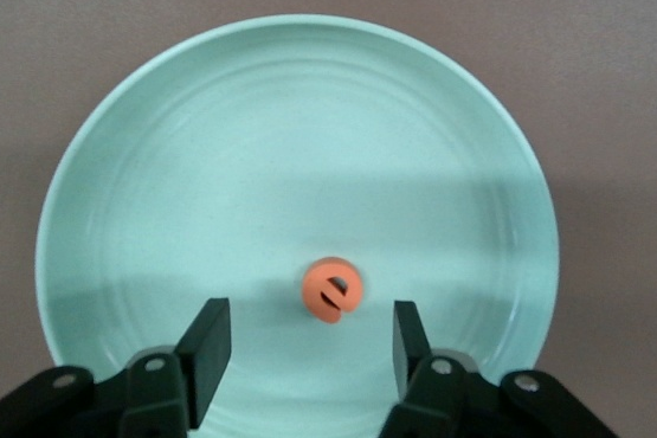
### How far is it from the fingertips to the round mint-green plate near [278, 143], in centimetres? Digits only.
7.1

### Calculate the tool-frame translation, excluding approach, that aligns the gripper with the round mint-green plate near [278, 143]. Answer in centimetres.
1.5 left and 6.3 up

